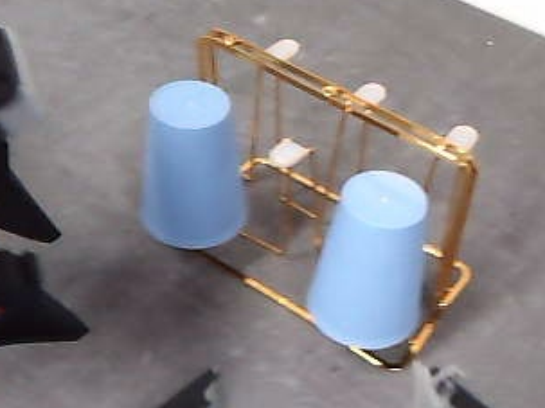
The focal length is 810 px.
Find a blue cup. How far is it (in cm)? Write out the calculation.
Position in the image: (191, 209)
Endpoints: (193, 81), (193, 248)
Apparent size = 248 − 81 = 167 px
True size ≈ 11.9 cm
Depth = focal length × true size / apparent size = 810 × 11.9 / 167 = 57.7 cm
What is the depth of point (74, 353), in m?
0.590
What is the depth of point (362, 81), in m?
0.835
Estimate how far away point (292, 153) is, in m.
0.549
